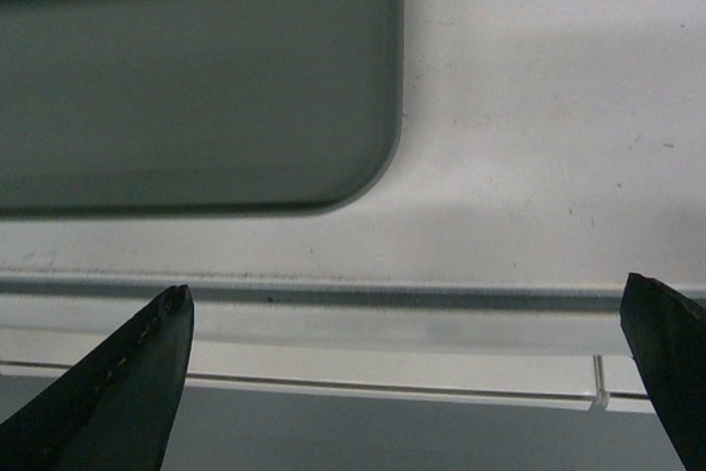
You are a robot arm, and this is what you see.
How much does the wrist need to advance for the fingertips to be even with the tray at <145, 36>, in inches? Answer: Around 5.9 in.
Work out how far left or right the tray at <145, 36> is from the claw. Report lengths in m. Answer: Left 0.102 m.
